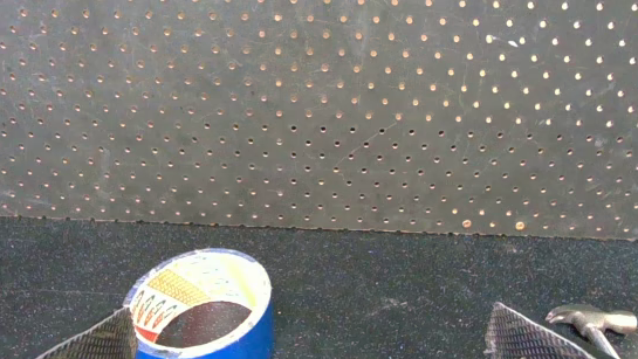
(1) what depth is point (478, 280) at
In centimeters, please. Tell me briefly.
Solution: Along the camera's viewing axis, point (478, 280) is 32.1 centimeters out.
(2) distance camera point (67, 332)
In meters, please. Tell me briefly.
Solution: In this image, the depth of point (67, 332) is roughly 0.265 meters.
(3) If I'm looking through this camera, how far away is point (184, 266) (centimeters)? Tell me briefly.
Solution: The distance from the camera to point (184, 266) is 26.3 centimeters.
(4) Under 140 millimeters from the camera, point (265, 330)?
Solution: no
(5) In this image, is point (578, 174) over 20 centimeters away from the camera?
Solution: yes
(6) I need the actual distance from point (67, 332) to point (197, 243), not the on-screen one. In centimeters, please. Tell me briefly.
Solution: Between point (67, 332) and point (197, 243), the distance is 12.2 centimeters.
